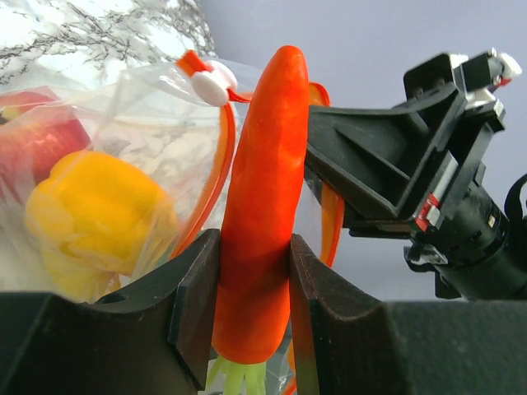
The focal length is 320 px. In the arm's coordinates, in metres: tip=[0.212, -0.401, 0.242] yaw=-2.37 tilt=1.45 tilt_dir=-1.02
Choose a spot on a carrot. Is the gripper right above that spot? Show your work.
Carrot: pixel (251, 320)
Going straight down, the gripper lands at: (1, 286)
Error right in the picture ≈ 0.005 m
Error up in the picture ≈ -0.034 m
Picture right, in the arm's axes = (cos(yaw), sin(yaw)) = (cos(-2.37), sin(-2.37)) = (-0.717, -0.697)
Picture up, in the arm's axes = (-sin(yaw), cos(yaw)) = (0.697, -0.717)
Move = error right × picture right + error up × picture up = 0.005 × (-0.717, -0.697) + (-0.034) × (0.697, -0.717) = (-0.027, 0.021) m
Target = tip + move = (0.212, -0.401) + (-0.027, 0.021) = (0.185, -0.380) m
Distance to move = √((-0.027)² + 0.021²) = 0.034 m
Lined up (within 0.02 m)? 0.034 ≥ 0.02, so no
